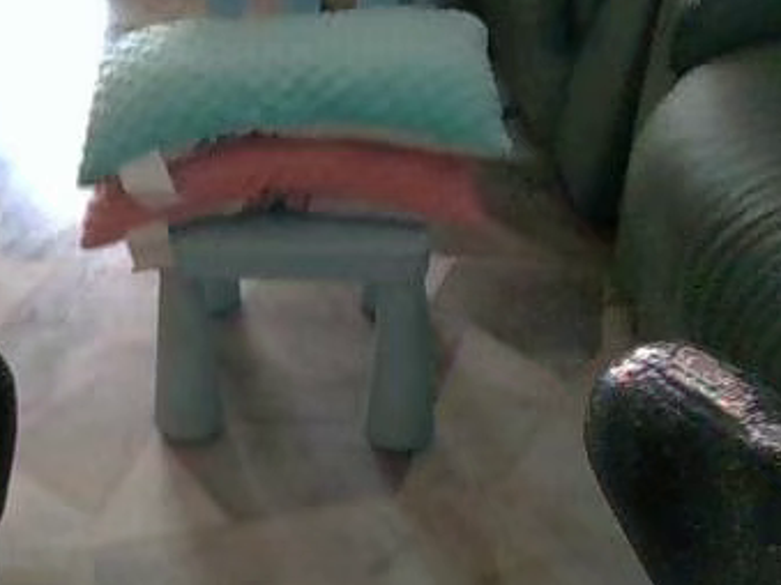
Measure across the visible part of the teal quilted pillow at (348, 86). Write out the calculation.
True size ≈ 40.4 cm
Opposite edges: (92, 105), (490, 77)
Apparent size = √((490 - 92)² + (105 - 77)²) = 399 px
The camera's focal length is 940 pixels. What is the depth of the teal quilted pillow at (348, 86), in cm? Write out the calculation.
Distance from the camera = focal length × true size / apparent size = 940 × 40.4 / 399 = 95.2 cm
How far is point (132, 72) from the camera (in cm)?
96.8
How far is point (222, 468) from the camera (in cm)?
114.1
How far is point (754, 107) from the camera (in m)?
0.859
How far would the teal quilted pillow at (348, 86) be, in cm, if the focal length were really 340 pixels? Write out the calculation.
Distance from the camera = focal length × true size / apparent size = 340 × 40.4 / 399 = 34.4 cm
